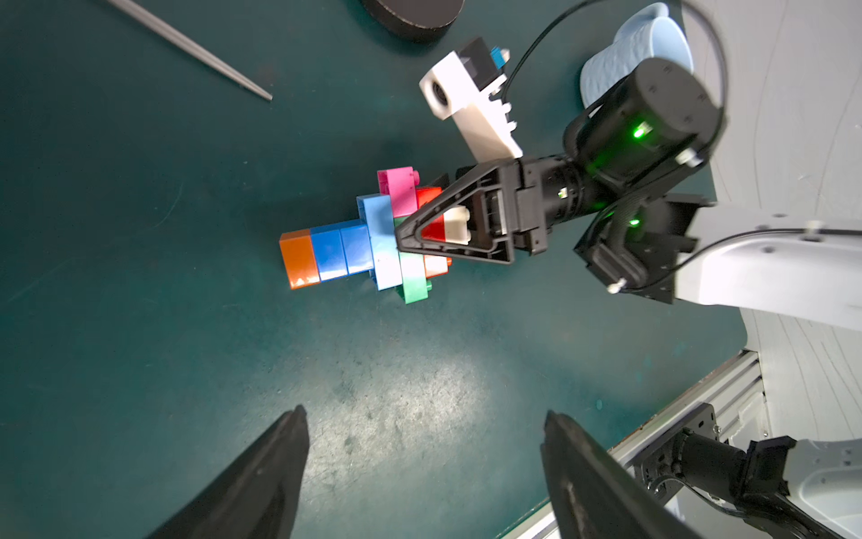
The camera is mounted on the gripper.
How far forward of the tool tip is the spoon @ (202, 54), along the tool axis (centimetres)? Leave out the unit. 19.0
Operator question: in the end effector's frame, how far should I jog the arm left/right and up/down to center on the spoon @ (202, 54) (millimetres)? left by 159 and up by 115
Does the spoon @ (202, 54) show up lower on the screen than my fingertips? no
